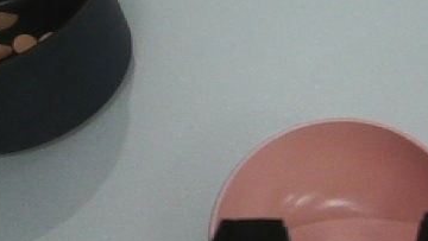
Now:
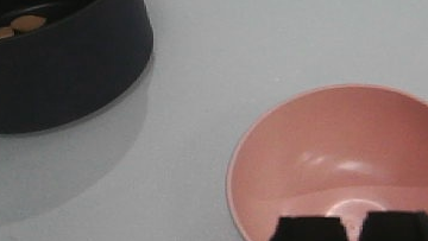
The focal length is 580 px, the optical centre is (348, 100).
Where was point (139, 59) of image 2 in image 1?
[118, 68]
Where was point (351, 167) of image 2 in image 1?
[337, 204]
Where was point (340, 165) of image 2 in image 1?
[326, 202]
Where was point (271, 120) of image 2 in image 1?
[257, 156]
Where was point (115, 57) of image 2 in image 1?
[92, 74]
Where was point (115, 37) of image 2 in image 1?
[91, 56]
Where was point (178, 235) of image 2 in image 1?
out of view
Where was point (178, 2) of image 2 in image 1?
out of view
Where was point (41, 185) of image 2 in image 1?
[21, 213]
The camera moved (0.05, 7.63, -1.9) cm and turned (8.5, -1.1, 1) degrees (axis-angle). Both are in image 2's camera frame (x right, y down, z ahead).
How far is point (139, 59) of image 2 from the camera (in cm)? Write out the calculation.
Match in image 1: (118, 68)
Lens distortion: small
With the camera's turn undone = (118, 68) rotated by (-8.5, 1.1, -1) degrees = (130, 158)
Parallax in y = 158 − 59 = 99 px
Pixels from centre = 158 − 100 = 58 px
Depth = (focal length × move down − pixels from centre × move ahead) / parallax = (580 × 7.63 − 58 × (-1.9)) / 99 = (4425.4 − (-110.2)) / 99 = 4535.6 / 99 = 45.8 cm
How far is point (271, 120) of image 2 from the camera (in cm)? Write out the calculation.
Match in image 1: (257, 156)
Lens distortion: small
With the camera's turn undone = (257, 156) rotated by (-8.5, 1.1, -1) degrees = (268, 246)
Parallax in y = 246 − 120 = 126 px
Pixels from centre = 246 − 100 = 146 px
Depth = (focal length × move down − pixels from centre × move ahead) / parallax = (580 × 7.63 − 146 × (-1.9)) / 126 = (4425.4 − (-277.4)) / 126 = 4702.8 / 126 = 37.3 cm
